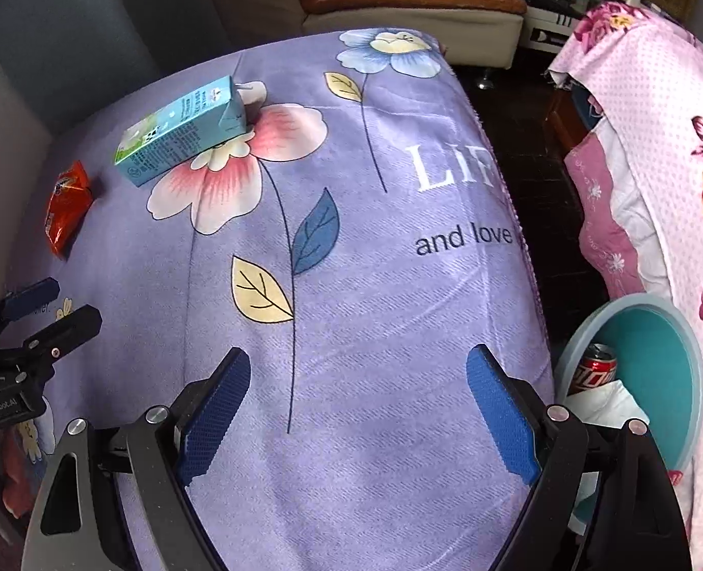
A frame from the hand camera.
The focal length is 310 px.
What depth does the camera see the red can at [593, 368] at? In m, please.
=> 0.251 m
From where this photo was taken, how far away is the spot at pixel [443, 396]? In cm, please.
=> 15.4 cm
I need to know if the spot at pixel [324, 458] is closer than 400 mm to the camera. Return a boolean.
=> True
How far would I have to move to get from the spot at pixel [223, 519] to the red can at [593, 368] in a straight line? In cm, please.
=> 35.6 cm
